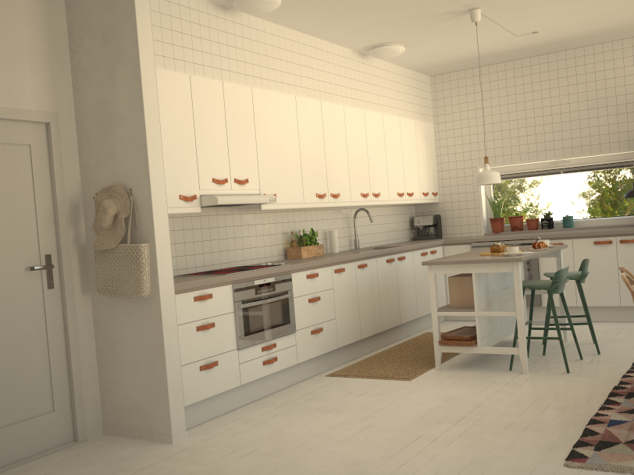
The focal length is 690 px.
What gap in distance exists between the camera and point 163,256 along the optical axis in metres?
4.13

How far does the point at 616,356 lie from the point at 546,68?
11.8 feet

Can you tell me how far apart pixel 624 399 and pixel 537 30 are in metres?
3.82

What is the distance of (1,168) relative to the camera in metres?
3.99

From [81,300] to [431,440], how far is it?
2292 mm

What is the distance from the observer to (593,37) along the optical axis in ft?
22.9

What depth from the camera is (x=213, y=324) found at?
4.53m

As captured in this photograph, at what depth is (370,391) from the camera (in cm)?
493

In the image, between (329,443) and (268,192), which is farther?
(268,192)

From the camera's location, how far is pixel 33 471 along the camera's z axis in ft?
12.5

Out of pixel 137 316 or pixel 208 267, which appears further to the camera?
pixel 208 267

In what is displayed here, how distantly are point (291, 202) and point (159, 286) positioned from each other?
1.90m

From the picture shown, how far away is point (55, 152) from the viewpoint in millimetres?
4248

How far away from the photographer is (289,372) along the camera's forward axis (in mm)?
5302

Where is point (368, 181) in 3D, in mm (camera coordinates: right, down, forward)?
(518, -561, 6899)

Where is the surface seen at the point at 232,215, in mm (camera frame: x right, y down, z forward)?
(-685, -177, 5620)

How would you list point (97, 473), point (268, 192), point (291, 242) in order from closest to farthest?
point (97, 473)
point (268, 192)
point (291, 242)

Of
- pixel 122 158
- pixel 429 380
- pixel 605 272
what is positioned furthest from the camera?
pixel 605 272

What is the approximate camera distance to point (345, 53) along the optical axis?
6665 millimetres

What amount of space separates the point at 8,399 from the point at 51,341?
16.0 inches

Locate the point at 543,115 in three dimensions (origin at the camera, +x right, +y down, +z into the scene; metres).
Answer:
(2.53, -1.36, 7.66)

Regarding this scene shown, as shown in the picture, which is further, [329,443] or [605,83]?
[605,83]

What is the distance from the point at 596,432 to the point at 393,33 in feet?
13.2
